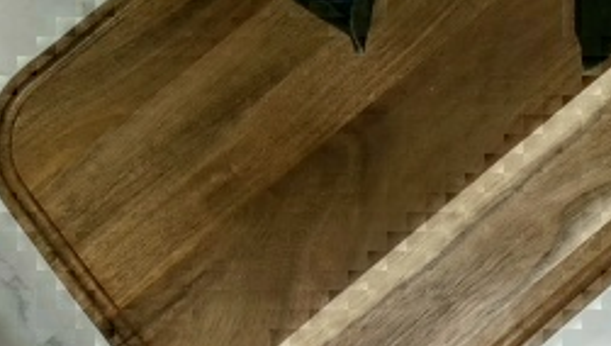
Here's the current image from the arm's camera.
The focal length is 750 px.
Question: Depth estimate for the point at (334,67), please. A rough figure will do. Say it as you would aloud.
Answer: four hundred thirty-seven millimetres

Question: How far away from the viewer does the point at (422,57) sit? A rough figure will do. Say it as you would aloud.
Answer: four hundred thirty-four millimetres

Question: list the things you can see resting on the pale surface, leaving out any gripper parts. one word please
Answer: board

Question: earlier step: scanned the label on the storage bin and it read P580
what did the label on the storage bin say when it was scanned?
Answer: it read P580

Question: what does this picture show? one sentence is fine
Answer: a close view of a brown wooden board with a groove along its edge, lying on a pale surface, with dark tips poking in at the top.

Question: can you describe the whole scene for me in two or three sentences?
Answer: a wooden board with rounded corners and a groove near its rim fills most of the view, set at an angle on a whitish surface. its wood is mostly warm brown, with a much lighter strip running diagonally across the lower right. two dark shapes, probably gripper fingertips, come in from the top edge.

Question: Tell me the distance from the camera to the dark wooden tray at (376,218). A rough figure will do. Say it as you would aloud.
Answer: four hundred twenty millimetres

